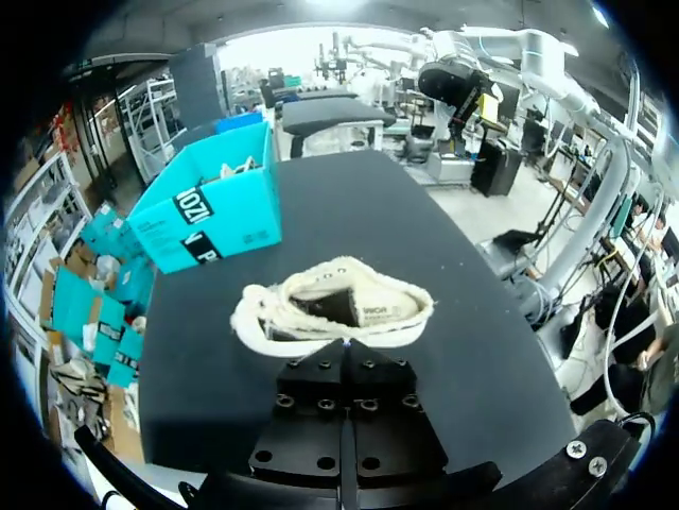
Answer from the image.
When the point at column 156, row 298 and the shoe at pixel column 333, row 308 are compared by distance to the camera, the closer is the shoe at pixel column 333, row 308.
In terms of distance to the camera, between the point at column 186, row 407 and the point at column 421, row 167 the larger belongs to the point at column 421, row 167.
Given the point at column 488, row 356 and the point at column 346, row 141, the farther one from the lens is the point at column 346, row 141.
